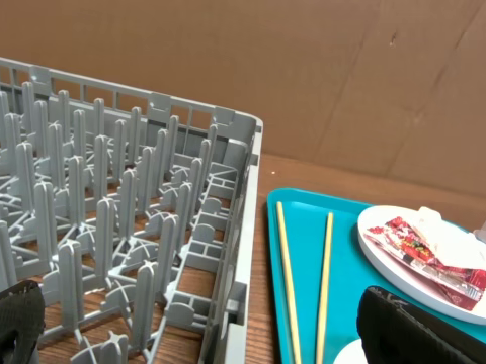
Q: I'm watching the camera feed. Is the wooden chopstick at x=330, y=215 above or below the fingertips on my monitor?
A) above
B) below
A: A
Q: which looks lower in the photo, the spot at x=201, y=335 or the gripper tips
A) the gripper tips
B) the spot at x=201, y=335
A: B
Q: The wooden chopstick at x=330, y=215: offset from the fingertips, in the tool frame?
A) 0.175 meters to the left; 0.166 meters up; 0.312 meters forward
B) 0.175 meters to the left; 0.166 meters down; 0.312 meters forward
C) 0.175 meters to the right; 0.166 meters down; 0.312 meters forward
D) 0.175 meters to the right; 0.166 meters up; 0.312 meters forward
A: C
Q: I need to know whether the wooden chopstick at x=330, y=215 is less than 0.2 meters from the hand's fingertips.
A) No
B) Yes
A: A
